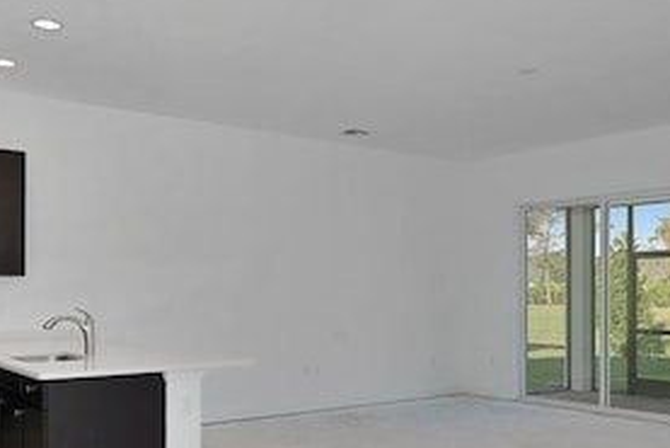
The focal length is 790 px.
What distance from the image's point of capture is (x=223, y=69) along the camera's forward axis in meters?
5.73

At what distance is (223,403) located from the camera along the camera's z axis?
739cm

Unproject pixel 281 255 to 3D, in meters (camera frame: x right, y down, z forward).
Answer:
(-0.52, 0.33, 7.93)

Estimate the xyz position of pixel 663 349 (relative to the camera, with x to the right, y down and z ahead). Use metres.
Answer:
(3.20, 1.23, 7.46)

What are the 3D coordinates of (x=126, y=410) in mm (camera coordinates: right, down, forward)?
(-1017, 921, 3863)

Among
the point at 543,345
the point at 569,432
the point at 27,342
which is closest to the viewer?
the point at 27,342

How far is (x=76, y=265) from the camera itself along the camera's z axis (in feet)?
21.9

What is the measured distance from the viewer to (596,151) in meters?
7.98

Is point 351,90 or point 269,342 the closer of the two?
point 351,90

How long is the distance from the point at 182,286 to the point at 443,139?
9.74ft

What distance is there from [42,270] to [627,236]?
5388mm

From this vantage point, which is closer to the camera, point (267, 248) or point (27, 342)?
point (27, 342)

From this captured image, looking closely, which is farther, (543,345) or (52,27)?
(543,345)

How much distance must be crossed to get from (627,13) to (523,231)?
4.51 meters

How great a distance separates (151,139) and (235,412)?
103 inches

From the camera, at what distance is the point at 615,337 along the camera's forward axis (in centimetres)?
776

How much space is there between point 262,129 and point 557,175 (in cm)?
310

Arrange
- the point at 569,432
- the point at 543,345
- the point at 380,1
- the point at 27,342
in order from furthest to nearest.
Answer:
the point at 543,345, the point at 569,432, the point at 27,342, the point at 380,1

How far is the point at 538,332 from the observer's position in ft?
28.1

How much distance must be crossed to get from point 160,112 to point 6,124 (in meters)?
1.26

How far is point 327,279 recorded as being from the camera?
825 centimetres

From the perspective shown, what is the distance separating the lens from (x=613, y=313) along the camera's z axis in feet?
25.5

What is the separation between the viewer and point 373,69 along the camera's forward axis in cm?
567
